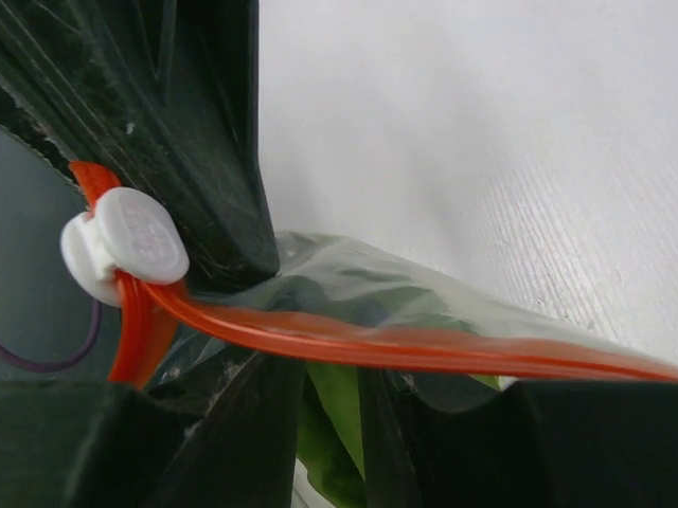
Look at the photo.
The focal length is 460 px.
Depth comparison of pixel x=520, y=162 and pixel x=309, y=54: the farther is pixel x=309, y=54.
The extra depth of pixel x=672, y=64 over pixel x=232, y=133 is 21.1 centimetres.
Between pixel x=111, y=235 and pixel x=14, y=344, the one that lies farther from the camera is pixel x=14, y=344.
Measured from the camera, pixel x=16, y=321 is 46.3 centimetres away.
